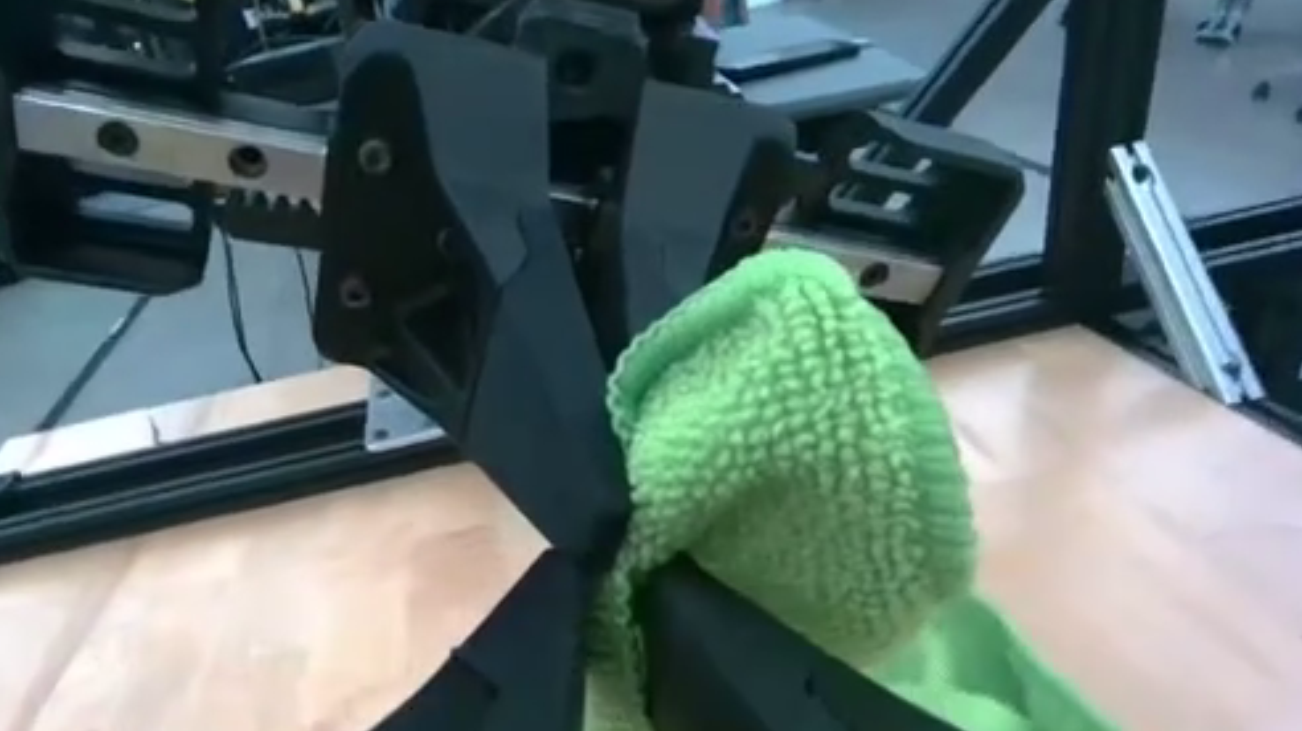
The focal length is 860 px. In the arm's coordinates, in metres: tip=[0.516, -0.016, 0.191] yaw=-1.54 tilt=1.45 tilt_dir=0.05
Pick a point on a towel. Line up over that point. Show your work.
Towel: pixel (795, 462)
Where the gripper would land: (615, 591)
Offset right in the picture ~ 0.021 m
Offset up in the picture ~ -0.012 m (measured parallel to the ground, though from here the point appears above the landing spot)
Picture right, in the arm's axes = (cos(yaw), sin(yaw)) = (cos(-1.54), sin(-1.54)) = (0.031, -1.000)
Picture up, in the arm's axes = (-sin(yaw), cos(yaw)) = (1.000, 0.031)
Move = offset right * picture right + offset up * picture up = 0.021 * (0.031, -1.000) + (-0.012) * (1.000, 0.031) = (-0.011, -0.021) m
New position = tip + move = (0.516, -0.016) + (-0.011, -0.021) = (0.505, -0.037) m
Length of the move = sqrt((-0.011)**2 + (-0.021)**2) = 0.024 m
Lined up already (within 0.02 m)? 0.024 >= 0.02, so no
